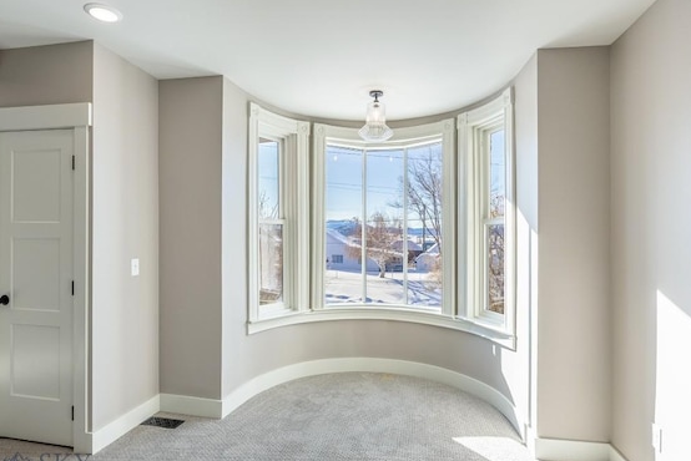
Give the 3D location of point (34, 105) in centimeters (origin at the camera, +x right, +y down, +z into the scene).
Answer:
(-194, -78, 268)

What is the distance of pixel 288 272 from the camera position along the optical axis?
13.6 ft

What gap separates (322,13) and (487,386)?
298cm

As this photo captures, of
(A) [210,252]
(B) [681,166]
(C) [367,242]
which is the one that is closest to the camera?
(B) [681,166]

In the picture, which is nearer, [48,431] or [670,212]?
[670,212]

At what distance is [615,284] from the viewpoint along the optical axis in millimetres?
2541

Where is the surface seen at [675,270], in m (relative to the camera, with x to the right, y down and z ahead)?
(1.50, 0.19, 2.01)

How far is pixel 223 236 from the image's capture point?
320 cm

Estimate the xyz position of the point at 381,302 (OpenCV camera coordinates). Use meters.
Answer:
(0.36, 0.73, 4.46)

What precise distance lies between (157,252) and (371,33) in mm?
2173

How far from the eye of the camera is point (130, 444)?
2743mm

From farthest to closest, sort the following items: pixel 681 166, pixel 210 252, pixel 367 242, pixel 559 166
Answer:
pixel 367 242
pixel 210 252
pixel 559 166
pixel 681 166

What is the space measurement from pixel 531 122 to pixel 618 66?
20.7 inches

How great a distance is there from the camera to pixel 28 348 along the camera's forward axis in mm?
2708

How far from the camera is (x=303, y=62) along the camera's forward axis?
114 inches

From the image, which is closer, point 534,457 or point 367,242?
point 534,457

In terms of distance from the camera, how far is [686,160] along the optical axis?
1.94 m

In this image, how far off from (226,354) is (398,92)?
2.43 meters

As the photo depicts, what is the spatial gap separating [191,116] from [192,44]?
69 cm

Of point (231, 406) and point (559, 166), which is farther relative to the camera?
point (231, 406)

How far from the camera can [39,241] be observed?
269 centimetres

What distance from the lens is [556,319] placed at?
2630 mm

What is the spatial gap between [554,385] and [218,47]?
291cm
